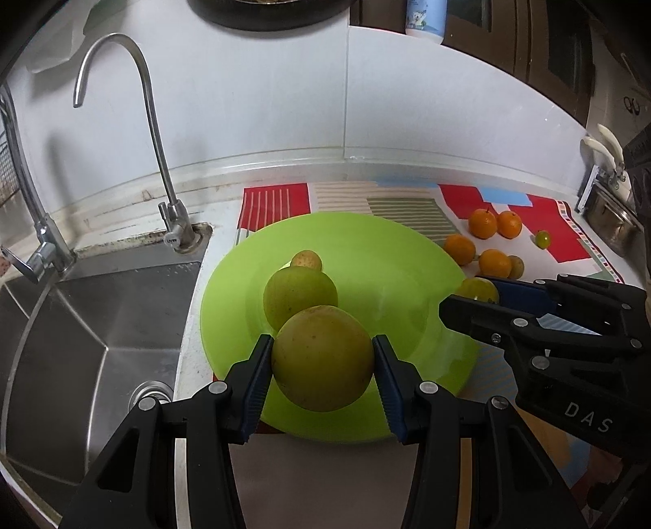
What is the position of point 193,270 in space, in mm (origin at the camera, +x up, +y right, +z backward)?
(7, -150, -262)

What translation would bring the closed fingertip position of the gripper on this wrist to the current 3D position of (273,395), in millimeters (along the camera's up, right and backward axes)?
(-35, -29, -3)

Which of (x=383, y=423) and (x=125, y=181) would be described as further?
(x=125, y=181)

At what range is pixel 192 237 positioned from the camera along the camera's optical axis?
284mm

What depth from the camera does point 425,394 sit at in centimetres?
7.2

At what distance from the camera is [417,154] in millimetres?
340

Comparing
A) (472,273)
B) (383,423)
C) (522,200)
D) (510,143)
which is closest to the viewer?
(383,423)

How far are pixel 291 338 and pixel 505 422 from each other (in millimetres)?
86

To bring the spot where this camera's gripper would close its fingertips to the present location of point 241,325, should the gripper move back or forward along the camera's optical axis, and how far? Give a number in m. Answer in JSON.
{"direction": "forward", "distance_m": 0.041}

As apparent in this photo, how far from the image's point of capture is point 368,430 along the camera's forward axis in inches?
4.58

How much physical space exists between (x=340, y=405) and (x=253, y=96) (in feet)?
1.117

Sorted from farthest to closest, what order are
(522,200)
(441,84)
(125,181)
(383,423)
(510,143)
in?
1. (522,200)
2. (510,143)
3. (125,181)
4. (441,84)
5. (383,423)

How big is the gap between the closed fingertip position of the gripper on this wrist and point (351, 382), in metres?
0.040

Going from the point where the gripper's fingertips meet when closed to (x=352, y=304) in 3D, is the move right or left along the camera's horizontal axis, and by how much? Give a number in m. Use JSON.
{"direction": "right", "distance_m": 0.024}

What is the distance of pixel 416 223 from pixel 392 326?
0.164 metres

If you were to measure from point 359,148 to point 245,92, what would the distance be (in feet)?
0.592

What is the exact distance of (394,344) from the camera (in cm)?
17.1

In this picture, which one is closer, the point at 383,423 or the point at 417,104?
the point at 383,423

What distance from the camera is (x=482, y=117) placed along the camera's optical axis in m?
0.290

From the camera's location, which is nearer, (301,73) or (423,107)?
(301,73)

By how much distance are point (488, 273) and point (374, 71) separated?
0.289 m

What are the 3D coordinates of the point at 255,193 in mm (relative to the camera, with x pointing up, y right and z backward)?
(111, -90, -314)

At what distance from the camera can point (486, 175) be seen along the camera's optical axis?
35.5 cm

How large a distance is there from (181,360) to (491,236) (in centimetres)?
38.0

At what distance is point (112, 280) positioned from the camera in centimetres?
25.0

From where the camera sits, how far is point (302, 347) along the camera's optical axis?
94 mm

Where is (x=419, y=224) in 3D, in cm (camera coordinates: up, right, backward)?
(6.6, 12.0, -29.1)
